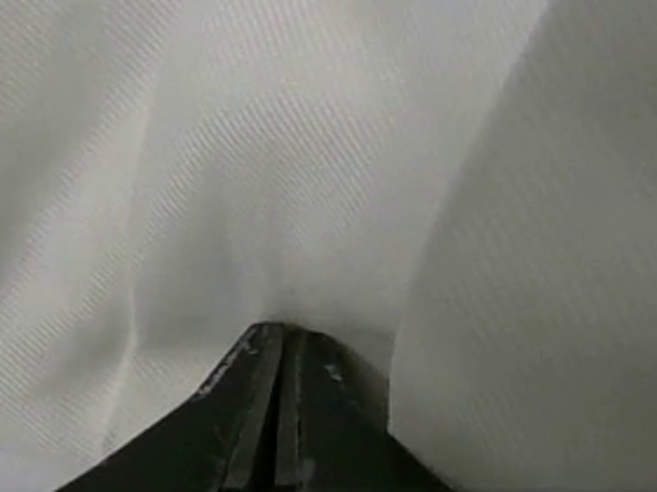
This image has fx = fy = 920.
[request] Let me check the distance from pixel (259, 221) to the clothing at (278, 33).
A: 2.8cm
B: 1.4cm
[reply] A
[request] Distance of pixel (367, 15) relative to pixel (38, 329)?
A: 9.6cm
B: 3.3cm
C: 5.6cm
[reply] A
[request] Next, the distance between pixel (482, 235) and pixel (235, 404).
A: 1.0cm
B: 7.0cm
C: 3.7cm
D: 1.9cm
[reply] C
